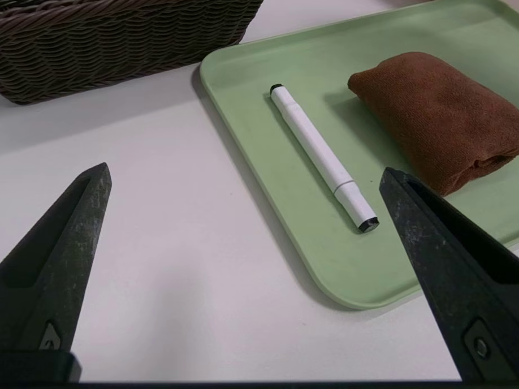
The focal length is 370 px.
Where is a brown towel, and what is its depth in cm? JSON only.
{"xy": [458, 129], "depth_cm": 25.8}
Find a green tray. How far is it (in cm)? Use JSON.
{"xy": [466, 27], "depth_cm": 40.7}
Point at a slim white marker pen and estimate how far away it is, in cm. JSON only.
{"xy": [338, 178], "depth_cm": 27.1}
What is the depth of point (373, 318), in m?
0.232
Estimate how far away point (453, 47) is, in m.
0.385
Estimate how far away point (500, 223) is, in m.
0.270
